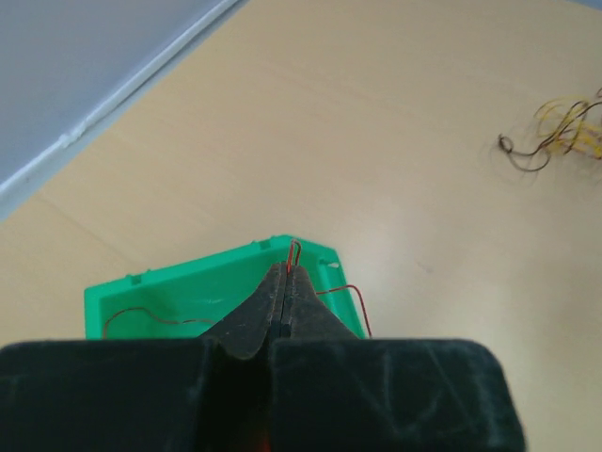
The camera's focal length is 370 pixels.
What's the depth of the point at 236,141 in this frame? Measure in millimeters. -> Maybe 393 millimeters.
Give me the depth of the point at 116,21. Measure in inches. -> Maybe 15.4 inches.
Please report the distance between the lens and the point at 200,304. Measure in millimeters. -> Roughly 302 millimeters from the viewpoint.
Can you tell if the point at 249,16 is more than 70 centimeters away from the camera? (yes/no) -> No.
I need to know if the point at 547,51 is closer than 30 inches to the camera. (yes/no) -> Yes.
